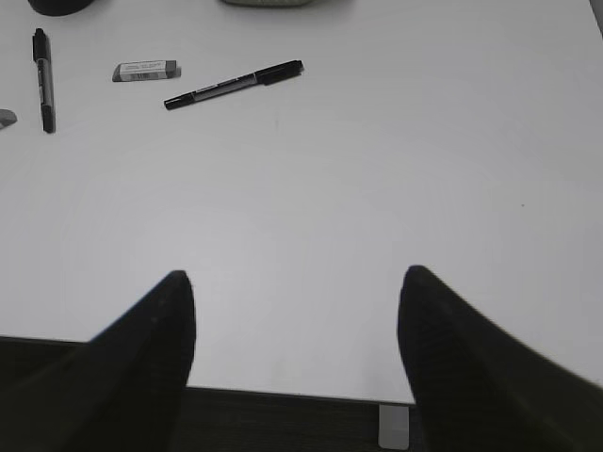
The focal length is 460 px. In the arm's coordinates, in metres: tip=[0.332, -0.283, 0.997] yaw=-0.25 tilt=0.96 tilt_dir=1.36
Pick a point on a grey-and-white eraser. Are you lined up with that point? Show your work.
Grey-and-white eraser: pixel (164, 68)
Spot straight below the gripper: (311, 412)
Error right in the picture ≈ -0.134 m
Error up in the picture ≈ 0.310 m
Picture right, in the arm's axes = (cos(yaw), sin(yaw)) = (cos(-0.25), sin(-0.25)) = (0.969, -0.247)
Picture up, in the arm's axes = (-sin(yaw), cos(yaw)) = (0.247, 0.969)
Move = error right × picture right + error up × picture up = -0.134 × (0.969, -0.247) + 0.310 × (0.247, 0.969) = (-0.053, 0.333) m
Goal = tip + move = (0.332, -0.283) + (-0.053, 0.333) = (0.279, 0.050) m
Distance to move = √((-0.053)² + 0.333²) = 0.337 m
Lined up (within 0.02 m)? 0.337 ≥ 0.02, so no
